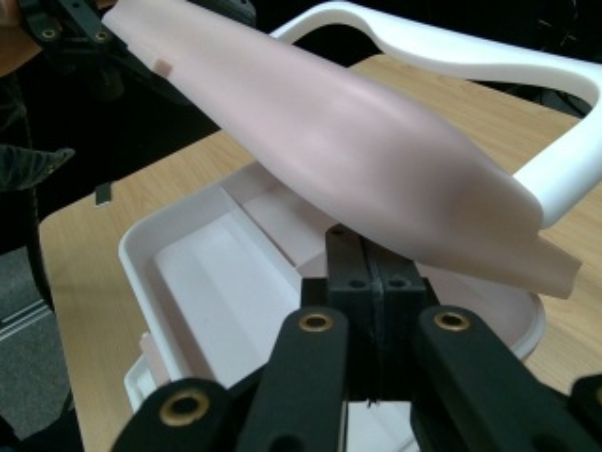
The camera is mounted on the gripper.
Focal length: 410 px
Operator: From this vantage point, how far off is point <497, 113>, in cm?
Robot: 51.3 cm.
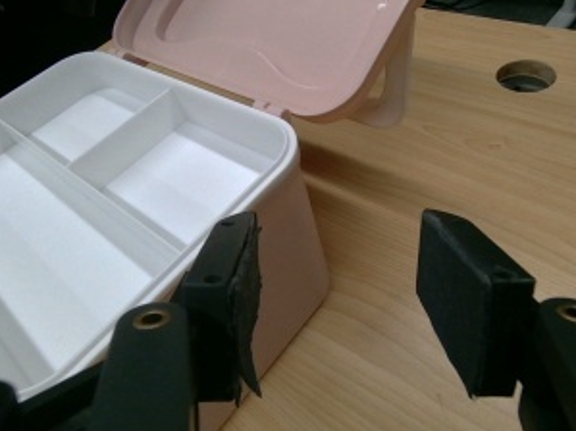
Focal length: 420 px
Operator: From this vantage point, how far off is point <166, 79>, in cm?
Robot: 25.4 cm.
